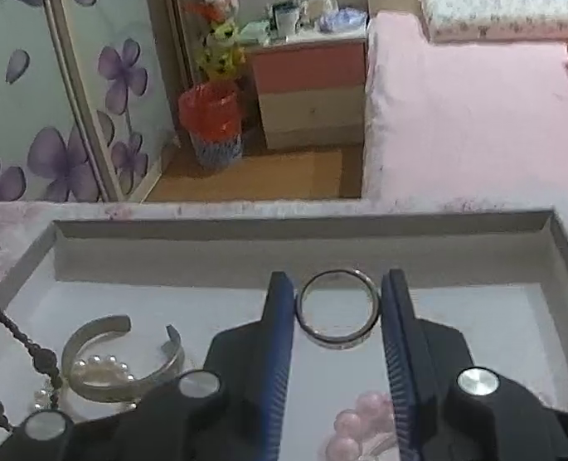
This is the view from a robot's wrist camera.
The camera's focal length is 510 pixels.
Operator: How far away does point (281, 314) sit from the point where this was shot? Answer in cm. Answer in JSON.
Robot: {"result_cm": 11}
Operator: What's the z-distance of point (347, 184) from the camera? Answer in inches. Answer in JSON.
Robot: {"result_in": 71}
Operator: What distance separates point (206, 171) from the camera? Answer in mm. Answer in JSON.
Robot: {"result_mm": 2045}
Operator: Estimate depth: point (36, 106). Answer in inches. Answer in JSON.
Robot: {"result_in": 53}
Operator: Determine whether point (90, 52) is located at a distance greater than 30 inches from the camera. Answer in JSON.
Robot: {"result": true}
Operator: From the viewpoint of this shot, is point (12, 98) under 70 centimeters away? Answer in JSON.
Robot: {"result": false}
